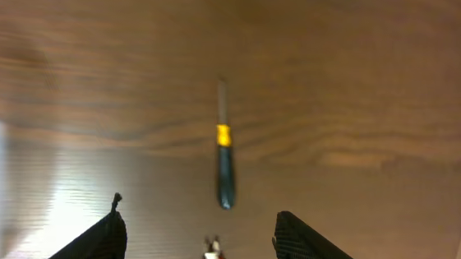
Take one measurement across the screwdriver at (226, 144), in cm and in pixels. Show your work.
Real size ~ 14.7 cm
Edge pixels: (226, 82), (226, 209)
Apparent size = 209 - 82 = 127 px
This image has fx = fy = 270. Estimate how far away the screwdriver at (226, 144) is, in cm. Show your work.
Distance from the camera = focal length * real size / apparent size = 270 * 14.7 / 127 = 31.3 cm
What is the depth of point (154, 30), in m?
0.285
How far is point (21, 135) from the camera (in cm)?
27.6
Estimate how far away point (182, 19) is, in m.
0.289
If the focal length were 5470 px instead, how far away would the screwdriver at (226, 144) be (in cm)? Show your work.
Distance from the camera = focal length * real size / apparent size = 5470 * 14.7 / 127 = 633.1 cm
